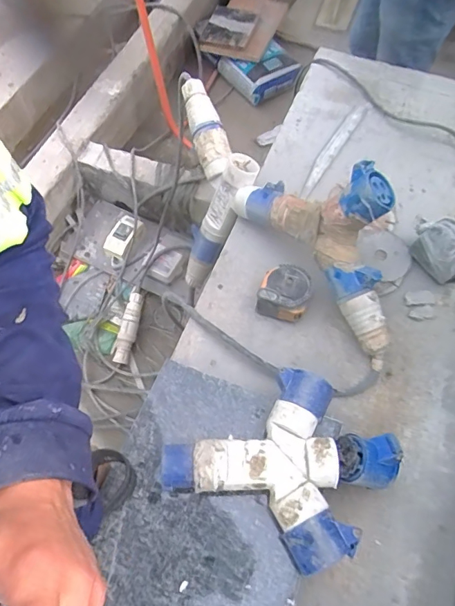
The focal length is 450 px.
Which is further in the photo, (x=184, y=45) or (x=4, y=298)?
(x=184, y=45)

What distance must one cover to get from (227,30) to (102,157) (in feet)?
2.496

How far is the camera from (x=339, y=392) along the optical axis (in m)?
0.547

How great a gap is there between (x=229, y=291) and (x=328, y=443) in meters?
0.257

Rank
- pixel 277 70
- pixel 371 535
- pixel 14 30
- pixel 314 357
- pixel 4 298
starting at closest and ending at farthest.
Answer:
1. pixel 4 298
2. pixel 371 535
3. pixel 314 357
4. pixel 277 70
5. pixel 14 30

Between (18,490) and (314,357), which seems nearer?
(18,490)

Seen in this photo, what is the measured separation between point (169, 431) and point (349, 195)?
1.089ft

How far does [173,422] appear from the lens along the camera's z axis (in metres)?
0.504

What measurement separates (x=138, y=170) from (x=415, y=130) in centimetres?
90.0

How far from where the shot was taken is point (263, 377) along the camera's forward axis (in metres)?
0.555

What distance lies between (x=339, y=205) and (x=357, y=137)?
294mm

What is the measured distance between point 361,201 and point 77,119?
4.186 ft

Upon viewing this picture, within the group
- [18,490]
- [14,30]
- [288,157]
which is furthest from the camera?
[14,30]

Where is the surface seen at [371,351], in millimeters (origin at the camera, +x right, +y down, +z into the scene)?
(177, 59, 545)

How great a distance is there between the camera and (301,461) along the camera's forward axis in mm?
445

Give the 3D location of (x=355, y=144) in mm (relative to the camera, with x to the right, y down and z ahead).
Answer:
(211, -261, 738)

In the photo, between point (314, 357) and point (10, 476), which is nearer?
point (10, 476)

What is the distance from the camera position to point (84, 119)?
4.864 feet

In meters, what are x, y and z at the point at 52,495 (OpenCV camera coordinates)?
(-0.100, 0.110, 0.259)

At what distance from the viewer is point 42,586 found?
0.653 feet

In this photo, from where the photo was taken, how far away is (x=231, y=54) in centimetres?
170.2

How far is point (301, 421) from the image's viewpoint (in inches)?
17.99

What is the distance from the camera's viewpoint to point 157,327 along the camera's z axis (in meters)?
1.370
